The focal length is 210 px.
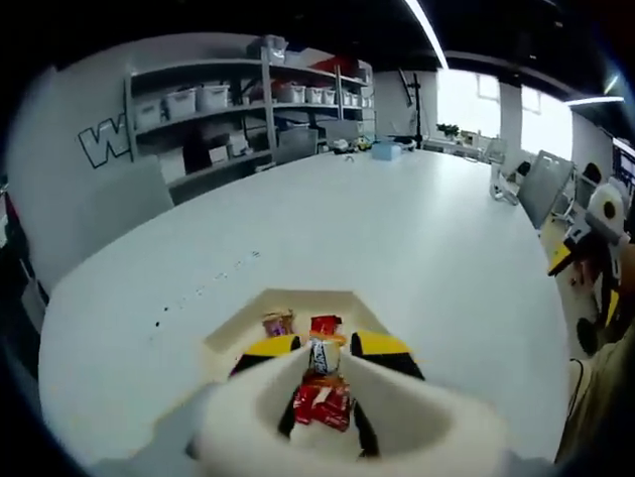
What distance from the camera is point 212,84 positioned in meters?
1.851

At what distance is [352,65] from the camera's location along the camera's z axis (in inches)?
126.87

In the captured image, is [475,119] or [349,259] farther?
[475,119]

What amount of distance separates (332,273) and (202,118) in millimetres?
2019

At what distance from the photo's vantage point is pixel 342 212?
525 millimetres

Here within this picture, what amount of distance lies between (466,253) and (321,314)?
0.994 ft

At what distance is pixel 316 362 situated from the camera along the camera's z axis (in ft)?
0.378

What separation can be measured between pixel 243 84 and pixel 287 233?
269.7cm

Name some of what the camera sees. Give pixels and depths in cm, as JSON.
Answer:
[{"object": "big white table", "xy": [398, 230], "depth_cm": 43.2}, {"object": "shallow beige tray", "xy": [240, 322], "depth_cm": 22.9}, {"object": "small wrapped candy", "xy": [320, 357], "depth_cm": 11.7}]

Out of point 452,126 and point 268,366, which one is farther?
point 452,126

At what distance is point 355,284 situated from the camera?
30.7 centimetres

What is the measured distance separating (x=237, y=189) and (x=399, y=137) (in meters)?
1.300

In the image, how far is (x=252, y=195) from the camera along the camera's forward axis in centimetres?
71.6

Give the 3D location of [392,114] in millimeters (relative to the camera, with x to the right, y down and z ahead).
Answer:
(1729, -2891, 4122)

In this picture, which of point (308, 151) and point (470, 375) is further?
point (308, 151)

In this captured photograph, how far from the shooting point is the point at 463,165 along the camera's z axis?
1052 millimetres

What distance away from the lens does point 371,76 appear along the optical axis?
11.736 ft

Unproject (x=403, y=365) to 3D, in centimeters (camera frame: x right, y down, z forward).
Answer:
(3.4, 5.0, 6.8)
